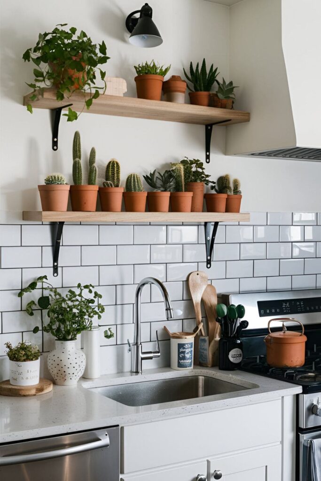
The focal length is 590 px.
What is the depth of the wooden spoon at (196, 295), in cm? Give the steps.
Edges: (205, 274), (201, 333)
Actual span parallel to the image plane ≈ 28.0 cm
Apparent span = sqrt((205 - 201)^2 + (333 - 274)^2) = 59 px
Depth = focal length * actual span / apparent span = 590 * 28.0 / 59 = 280.0 cm
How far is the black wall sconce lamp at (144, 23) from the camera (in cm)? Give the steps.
Edges: (144, 4), (158, 46)
Actual span parallel to the image plane ≈ 18.1 cm
Apparent span = sqrt((158 - 144)^2 + (46 - 4)^2) = 44 px
Depth = focal length * actual span / apparent span = 590 * 18.1 / 44 = 242.7 cm
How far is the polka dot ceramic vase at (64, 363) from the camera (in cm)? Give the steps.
Edges: (66, 340), (66, 386)
Actual span parallel to the image plane ≈ 17.7 cm
Apparent span = 386 - 340 = 46 px
Depth = focal length * actual span / apparent span = 590 * 17.7 / 46 = 227.0 cm
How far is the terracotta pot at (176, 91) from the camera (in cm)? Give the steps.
Edges: (174, 75), (174, 102)
Actual span parallel to the image plane ≈ 12.0 cm
Apparent span = 102 - 75 = 27 px
Depth = focal length * actual span / apparent span = 590 * 12.0 / 27 = 262.2 cm
